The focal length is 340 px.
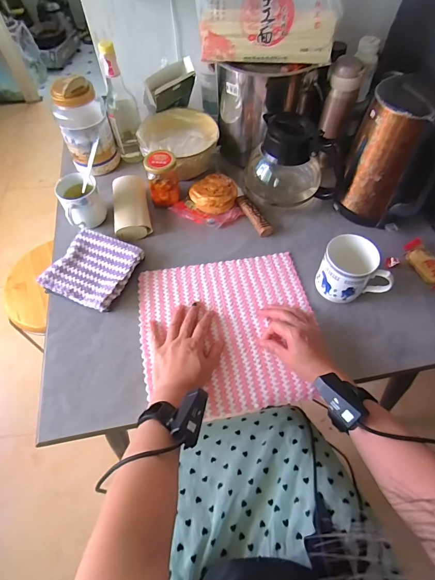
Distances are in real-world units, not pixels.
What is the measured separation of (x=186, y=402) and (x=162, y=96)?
24.21 inches

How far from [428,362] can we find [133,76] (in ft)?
2.959

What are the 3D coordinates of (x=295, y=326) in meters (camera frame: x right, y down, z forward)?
(0.122, 0.057, 0.531)

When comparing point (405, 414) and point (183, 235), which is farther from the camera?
point (405, 414)

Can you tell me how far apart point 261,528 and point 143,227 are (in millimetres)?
561

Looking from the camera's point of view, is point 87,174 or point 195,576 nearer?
point 195,576

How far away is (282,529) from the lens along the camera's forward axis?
51.8cm

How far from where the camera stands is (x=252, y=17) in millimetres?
566

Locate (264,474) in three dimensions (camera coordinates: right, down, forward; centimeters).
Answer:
(8.1, 31.7, 58.4)

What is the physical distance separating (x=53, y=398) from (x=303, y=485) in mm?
425

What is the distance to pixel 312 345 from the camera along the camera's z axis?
51.8 centimetres

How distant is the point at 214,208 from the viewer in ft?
2.319

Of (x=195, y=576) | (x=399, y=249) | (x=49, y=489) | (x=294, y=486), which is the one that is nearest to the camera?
(x=195, y=576)

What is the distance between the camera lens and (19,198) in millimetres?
1557

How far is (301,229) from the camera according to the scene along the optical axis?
0.698 m

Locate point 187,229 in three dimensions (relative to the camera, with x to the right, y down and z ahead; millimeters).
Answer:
(-62, -127, 708)

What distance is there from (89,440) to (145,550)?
0.803 meters

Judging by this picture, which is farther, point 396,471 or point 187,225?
point 187,225

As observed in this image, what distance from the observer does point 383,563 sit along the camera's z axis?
474mm

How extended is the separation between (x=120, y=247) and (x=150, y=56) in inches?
20.07

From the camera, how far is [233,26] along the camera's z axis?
57.6cm

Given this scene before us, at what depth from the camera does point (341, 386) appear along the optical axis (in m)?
0.442

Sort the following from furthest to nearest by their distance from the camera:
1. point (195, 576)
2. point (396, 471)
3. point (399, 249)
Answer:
point (399, 249)
point (195, 576)
point (396, 471)
